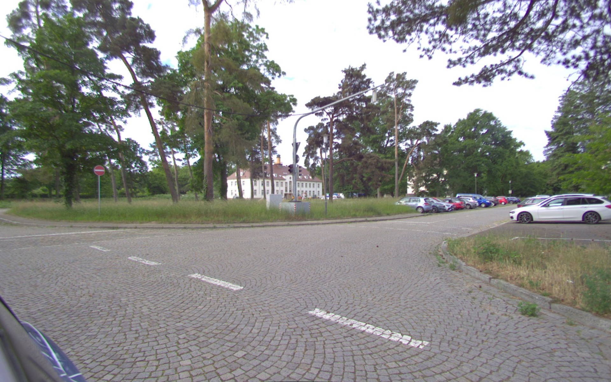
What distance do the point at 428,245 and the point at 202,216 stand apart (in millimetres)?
13119

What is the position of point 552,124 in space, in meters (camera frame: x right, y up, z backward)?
(57.94, 14.56, -72.97)

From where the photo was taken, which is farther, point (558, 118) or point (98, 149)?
point (558, 118)

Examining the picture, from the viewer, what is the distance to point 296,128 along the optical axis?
20.6 m

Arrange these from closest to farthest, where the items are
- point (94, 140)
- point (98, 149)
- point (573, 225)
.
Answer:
point (573, 225), point (94, 140), point (98, 149)

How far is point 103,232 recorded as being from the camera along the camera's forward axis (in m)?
14.9

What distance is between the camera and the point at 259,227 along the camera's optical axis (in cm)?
1713

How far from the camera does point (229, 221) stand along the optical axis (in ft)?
60.0

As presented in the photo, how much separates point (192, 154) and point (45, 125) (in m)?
11.1

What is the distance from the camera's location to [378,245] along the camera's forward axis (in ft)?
33.3

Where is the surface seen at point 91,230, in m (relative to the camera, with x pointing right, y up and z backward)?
(-10.62, -2.02, -16.09)

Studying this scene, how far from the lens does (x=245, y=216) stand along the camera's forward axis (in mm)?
18887

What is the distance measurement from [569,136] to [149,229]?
87826 millimetres

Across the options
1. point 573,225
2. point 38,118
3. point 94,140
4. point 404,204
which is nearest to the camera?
point 573,225

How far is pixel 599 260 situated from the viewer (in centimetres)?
597

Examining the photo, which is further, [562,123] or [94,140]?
[562,123]

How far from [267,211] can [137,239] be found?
9.02m

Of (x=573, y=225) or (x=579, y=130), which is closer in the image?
(x=573, y=225)

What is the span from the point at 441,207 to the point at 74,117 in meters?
30.3

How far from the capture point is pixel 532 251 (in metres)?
7.15

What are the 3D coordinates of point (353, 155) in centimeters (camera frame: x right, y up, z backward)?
(587, 374, -3542)

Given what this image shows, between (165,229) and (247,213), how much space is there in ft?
15.4

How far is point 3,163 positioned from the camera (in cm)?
7291
